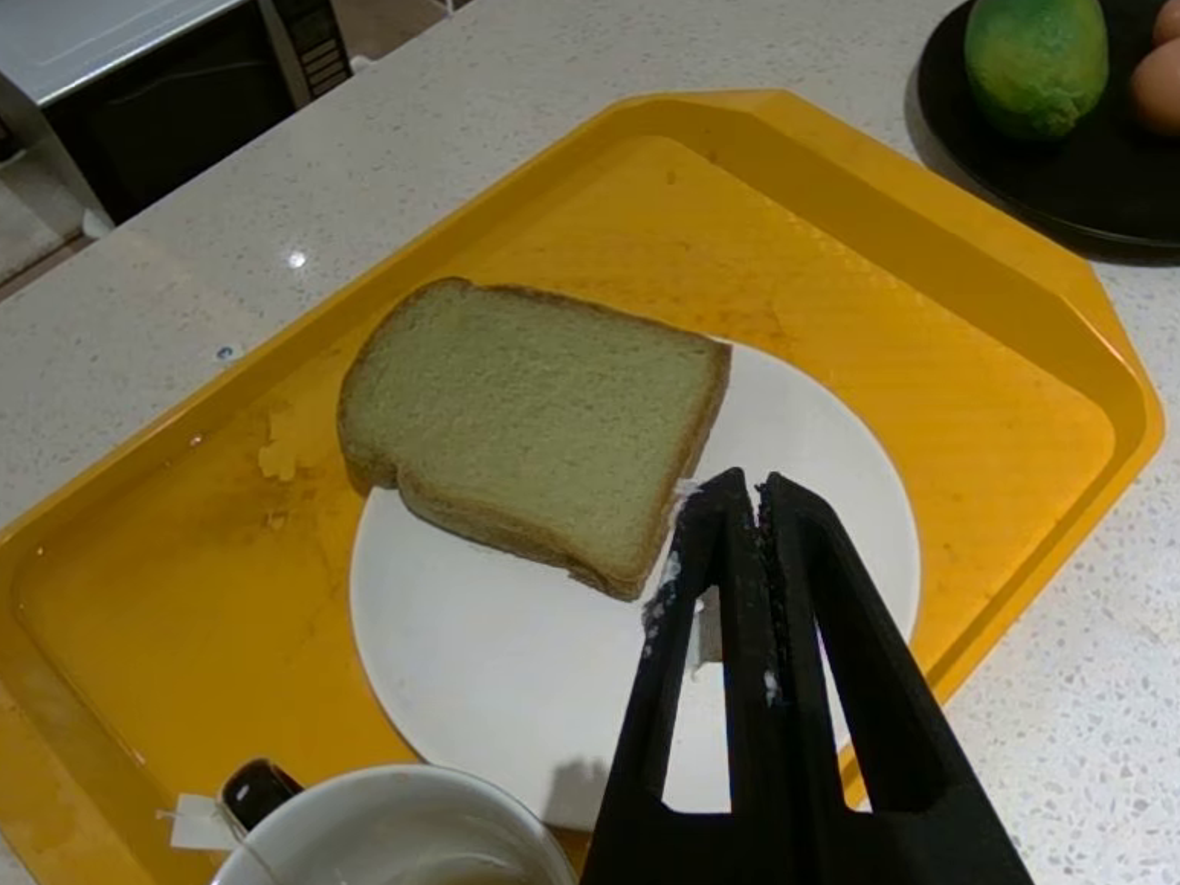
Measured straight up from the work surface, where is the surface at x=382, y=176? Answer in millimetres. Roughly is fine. 0 mm.
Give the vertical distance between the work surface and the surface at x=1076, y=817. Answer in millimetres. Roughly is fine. 0 mm.
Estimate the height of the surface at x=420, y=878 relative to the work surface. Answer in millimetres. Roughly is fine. 49 mm.
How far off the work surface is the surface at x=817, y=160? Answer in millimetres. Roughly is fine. 25 mm.
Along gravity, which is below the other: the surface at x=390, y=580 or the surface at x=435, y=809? The surface at x=390, y=580.
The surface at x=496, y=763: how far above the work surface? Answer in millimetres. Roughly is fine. 18 mm.
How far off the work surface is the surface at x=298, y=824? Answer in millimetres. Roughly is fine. 97 mm.
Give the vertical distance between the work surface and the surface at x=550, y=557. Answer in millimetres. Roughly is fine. 20 mm.
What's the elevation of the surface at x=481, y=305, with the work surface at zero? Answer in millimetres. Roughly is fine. 42 mm.
